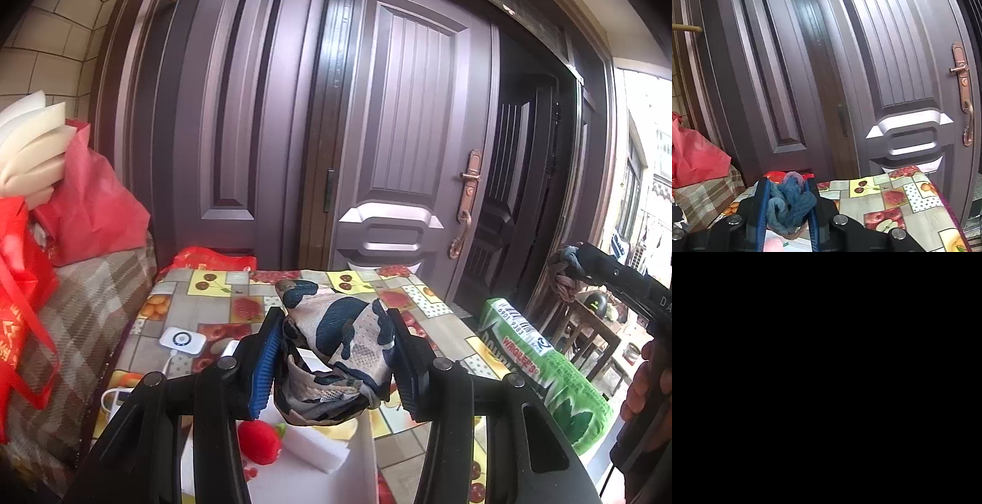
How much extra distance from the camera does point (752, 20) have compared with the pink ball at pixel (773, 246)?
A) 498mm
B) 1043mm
A)

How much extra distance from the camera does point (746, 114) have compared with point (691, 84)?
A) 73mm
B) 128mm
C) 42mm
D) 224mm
D)

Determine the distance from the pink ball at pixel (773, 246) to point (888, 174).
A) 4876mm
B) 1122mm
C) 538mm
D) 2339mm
C)

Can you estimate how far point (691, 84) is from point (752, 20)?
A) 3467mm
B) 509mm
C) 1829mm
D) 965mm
B)

